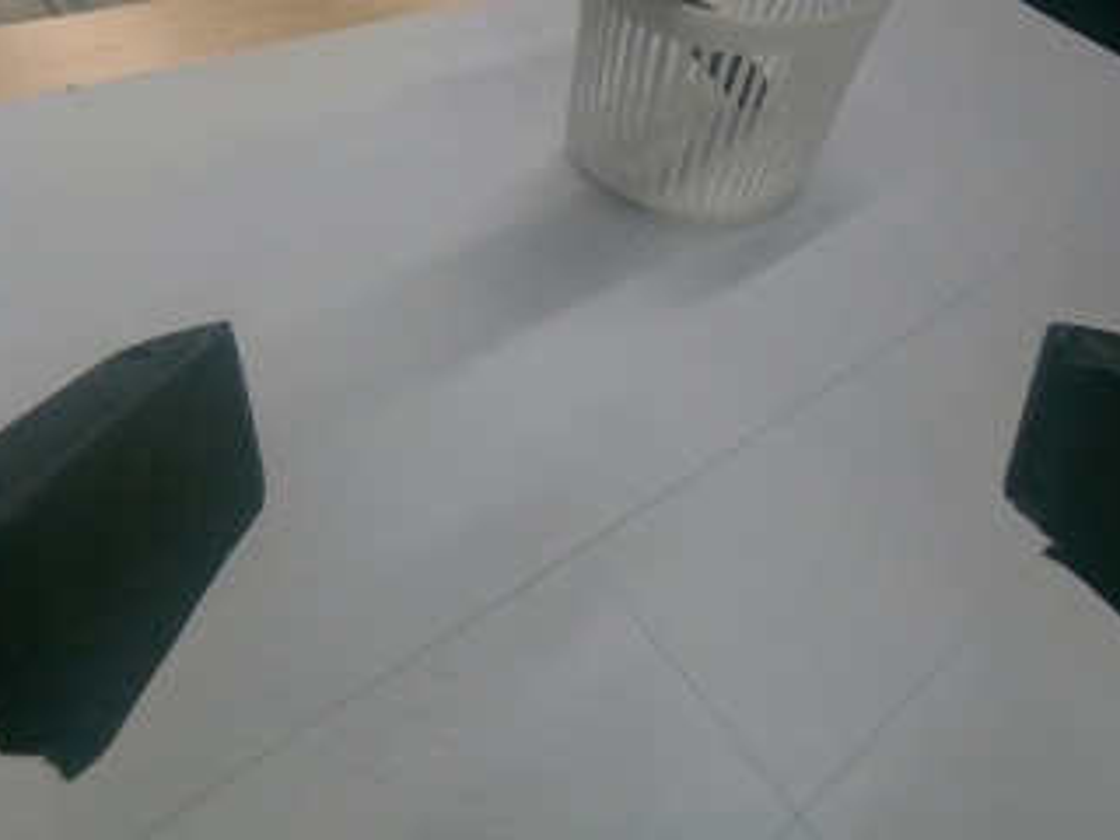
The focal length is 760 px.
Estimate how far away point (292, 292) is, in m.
0.277
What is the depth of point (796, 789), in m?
0.199
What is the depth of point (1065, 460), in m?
0.079
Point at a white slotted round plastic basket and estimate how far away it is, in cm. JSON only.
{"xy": [712, 78], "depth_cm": 27.6}
